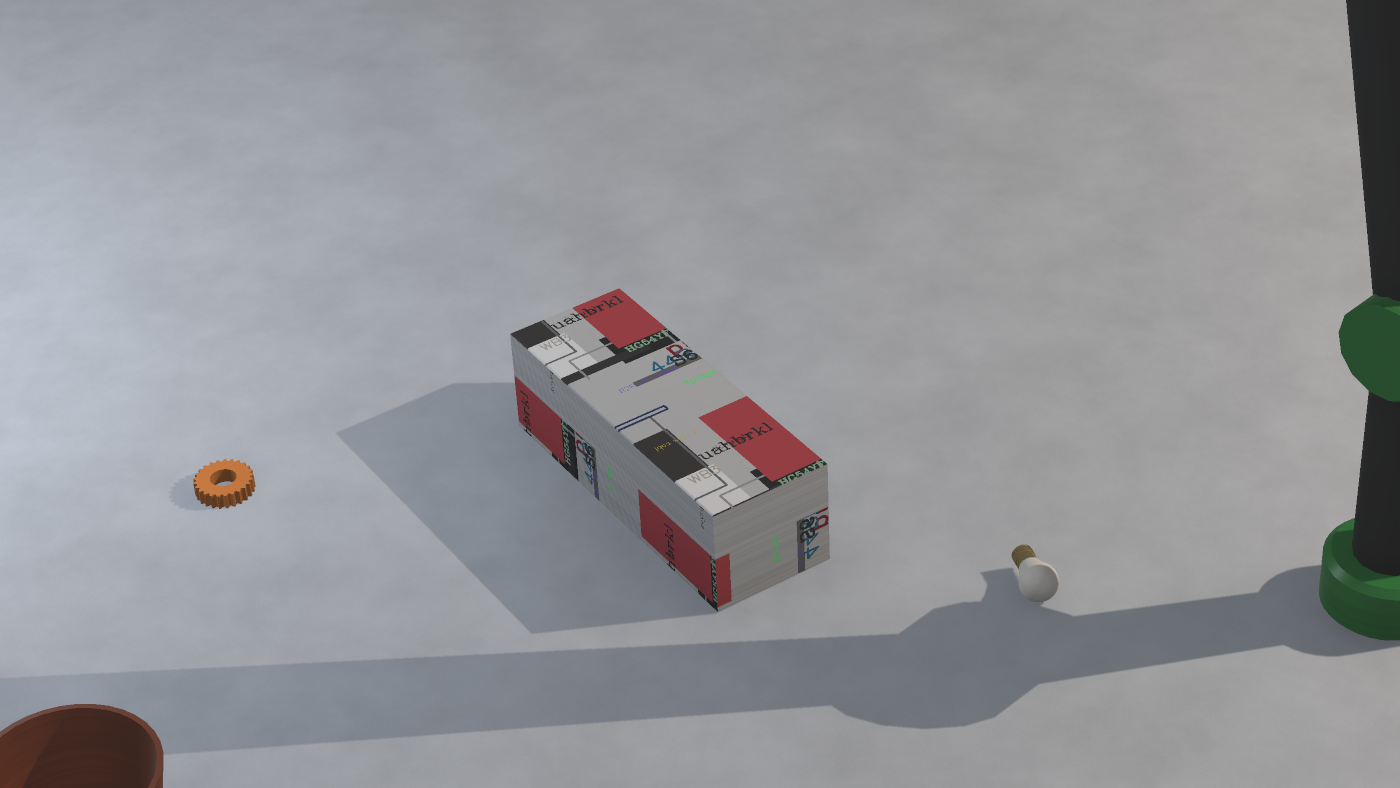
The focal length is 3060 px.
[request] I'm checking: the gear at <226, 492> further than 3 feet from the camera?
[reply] yes
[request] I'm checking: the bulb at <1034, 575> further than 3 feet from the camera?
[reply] yes
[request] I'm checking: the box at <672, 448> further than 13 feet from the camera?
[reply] no
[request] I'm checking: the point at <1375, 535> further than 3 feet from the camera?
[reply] yes
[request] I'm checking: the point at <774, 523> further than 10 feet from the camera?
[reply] no
